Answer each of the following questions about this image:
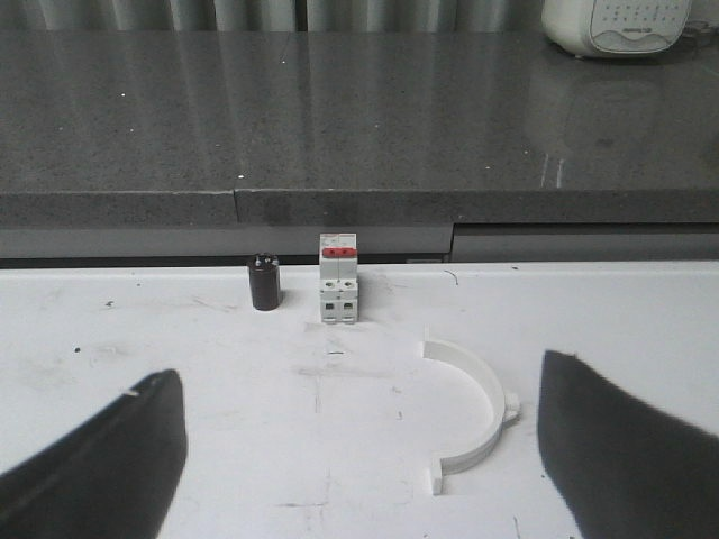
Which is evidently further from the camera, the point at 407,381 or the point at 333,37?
the point at 333,37

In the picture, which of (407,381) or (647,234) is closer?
(407,381)

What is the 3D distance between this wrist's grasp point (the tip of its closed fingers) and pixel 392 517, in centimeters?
30.0

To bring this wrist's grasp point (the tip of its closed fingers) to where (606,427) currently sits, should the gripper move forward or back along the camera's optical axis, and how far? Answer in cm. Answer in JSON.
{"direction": "back", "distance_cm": 2.6}

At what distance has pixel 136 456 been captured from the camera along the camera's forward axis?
9.4 centimetres

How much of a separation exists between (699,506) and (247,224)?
54.0cm

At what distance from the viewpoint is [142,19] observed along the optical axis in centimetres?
106.4

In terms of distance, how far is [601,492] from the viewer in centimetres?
9.4

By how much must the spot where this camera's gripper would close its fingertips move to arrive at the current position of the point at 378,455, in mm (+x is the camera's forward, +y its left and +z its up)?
(301, -13, -117)

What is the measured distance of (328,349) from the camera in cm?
50.6

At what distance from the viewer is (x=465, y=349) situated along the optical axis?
480mm

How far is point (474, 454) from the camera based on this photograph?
40.3 cm

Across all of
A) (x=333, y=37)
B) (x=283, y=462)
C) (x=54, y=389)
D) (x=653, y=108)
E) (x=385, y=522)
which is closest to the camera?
(x=385, y=522)

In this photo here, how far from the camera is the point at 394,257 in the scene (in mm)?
622

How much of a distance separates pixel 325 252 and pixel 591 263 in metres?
0.31

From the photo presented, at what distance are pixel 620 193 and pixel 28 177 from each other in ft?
1.96

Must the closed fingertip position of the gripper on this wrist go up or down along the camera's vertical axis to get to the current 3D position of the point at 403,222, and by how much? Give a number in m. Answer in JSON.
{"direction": "up", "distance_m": 0.067}

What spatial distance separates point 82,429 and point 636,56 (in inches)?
39.18

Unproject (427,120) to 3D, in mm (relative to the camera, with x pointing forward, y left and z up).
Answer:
(700, -90, 172)

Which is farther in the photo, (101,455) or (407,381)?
(407,381)

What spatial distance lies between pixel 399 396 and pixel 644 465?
0.39 metres

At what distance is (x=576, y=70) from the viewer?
2.860 ft

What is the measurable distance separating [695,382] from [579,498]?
17.99 inches

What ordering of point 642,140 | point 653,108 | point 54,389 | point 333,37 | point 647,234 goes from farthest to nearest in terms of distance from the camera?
point 333,37
point 653,108
point 642,140
point 647,234
point 54,389

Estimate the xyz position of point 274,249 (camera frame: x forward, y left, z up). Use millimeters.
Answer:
(607, 90, 7)

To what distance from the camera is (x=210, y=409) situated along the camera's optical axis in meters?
0.45

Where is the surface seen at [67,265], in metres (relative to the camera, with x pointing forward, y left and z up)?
(0.604, 0.312, -0.010)
